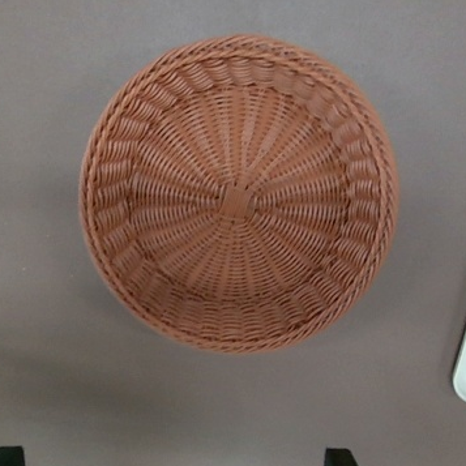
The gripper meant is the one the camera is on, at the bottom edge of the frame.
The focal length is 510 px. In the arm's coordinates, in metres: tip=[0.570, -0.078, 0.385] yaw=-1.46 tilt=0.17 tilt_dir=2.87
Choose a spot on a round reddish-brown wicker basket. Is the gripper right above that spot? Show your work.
Round reddish-brown wicker basket: pixel (240, 188)
Spot straight below the gripper: (226, 226)
Offset right in the picture ≈ 0.015 m
Offset up in the picture ≈ 0.040 m
Picture right, in the arm's axes = (cos(yaw), sin(yaw)) = (cos(-1.46), sin(-1.46)) = (0.111, -0.994)
Picture up, in the arm's axes = (-sin(yaw), cos(yaw)) = (0.994, 0.111)
Move = offset right * picture right + offset up * picture up = 0.015 * (0.111, -0.994) + 0.040 * (0.994, 0.111) = (0.041, -0.010) m
Goal = tip + move = (0.570, -0.078) + (0.041, -0.010) = (0.611, -0.088) m
Distance to move = sqrt(0.041^2 + (-0.010)^2) = 0.042 m
Lined up (within 0.02 m)? 0.042 >= 0.02, so no
